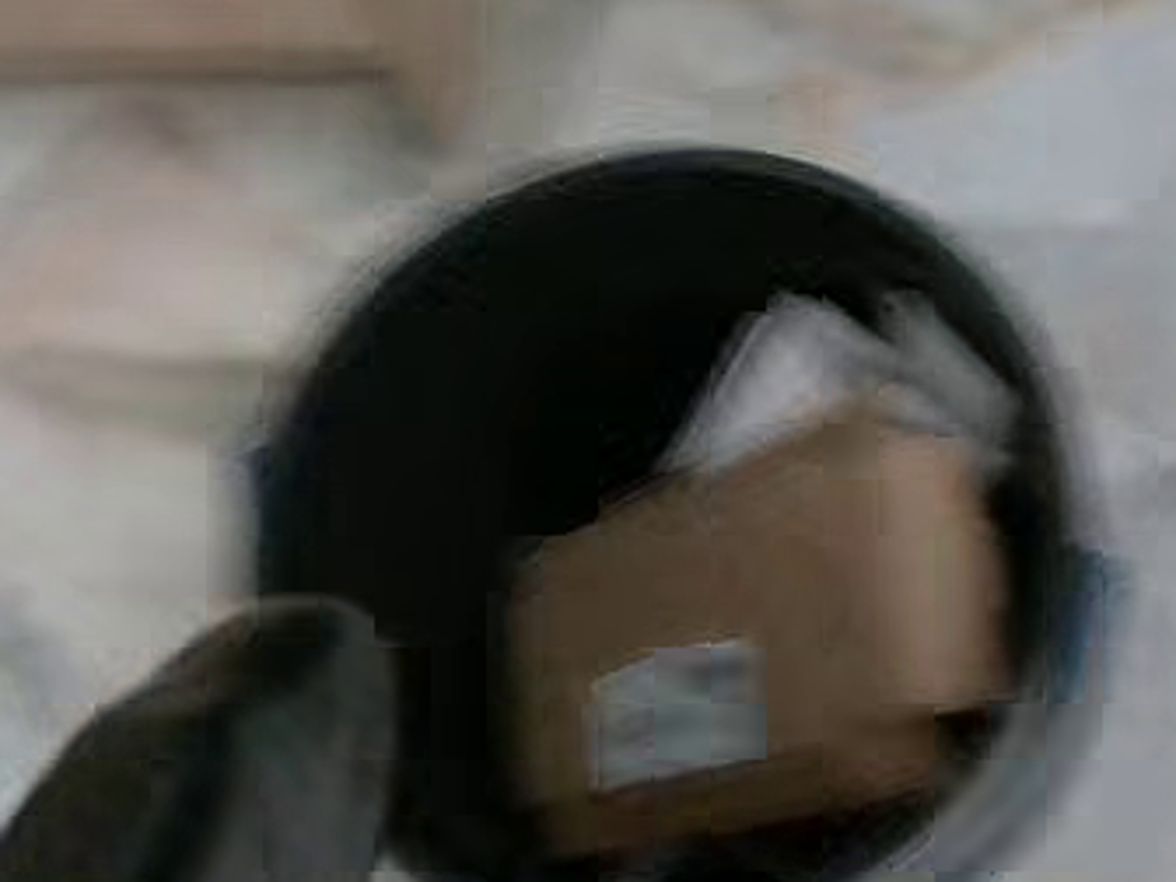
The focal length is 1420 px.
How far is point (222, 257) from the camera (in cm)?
88.5
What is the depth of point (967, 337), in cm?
53.1
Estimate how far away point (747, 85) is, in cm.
88.3
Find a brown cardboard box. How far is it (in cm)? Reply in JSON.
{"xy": [747, 652], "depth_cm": 58.8}
